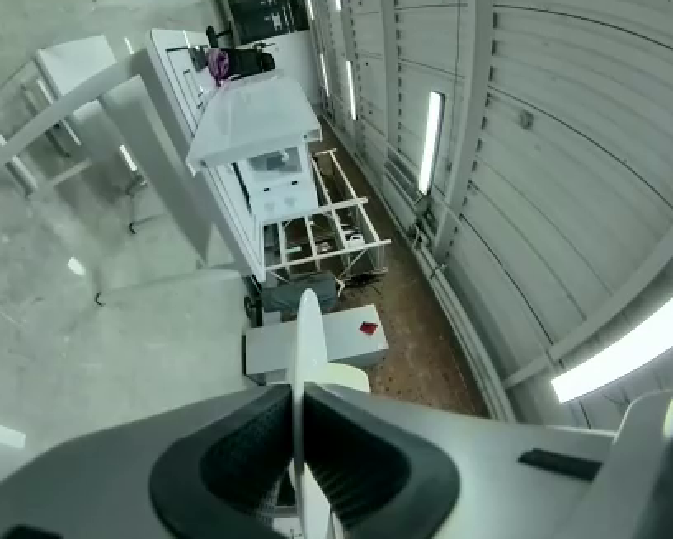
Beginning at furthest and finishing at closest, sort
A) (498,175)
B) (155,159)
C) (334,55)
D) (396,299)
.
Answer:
(334,55) > (396,299) > (498,175) > (155,159)

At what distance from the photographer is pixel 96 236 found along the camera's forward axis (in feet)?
2.82

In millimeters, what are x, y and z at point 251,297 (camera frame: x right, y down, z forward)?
(-1116, 379, 3159)

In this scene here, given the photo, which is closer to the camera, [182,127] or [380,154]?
[182,127]

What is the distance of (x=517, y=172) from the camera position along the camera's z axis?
80.96 inches

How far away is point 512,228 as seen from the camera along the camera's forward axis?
7.648 feet

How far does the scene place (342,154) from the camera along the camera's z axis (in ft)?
17.48

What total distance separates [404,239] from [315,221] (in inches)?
60.68

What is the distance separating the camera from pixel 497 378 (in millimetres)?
2419

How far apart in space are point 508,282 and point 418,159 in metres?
2.40

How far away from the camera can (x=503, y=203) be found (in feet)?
7.73

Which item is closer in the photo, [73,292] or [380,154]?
[73,292]

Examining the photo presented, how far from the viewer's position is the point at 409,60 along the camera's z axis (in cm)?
296.9

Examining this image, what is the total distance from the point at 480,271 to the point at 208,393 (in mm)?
3235

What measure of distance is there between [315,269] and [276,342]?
1.19m

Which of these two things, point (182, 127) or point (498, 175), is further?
point (498, 175)

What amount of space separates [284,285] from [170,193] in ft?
8.15

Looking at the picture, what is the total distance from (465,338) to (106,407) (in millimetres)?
3387

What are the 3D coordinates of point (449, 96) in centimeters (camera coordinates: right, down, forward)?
(141.2, -202.8, 256.8)

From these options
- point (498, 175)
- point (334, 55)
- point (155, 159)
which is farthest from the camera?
point (334, 55)

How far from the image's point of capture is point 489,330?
305.1 cm

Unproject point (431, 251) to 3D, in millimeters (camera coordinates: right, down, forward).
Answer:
(1449, -271, 3782)

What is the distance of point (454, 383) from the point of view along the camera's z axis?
2932mm
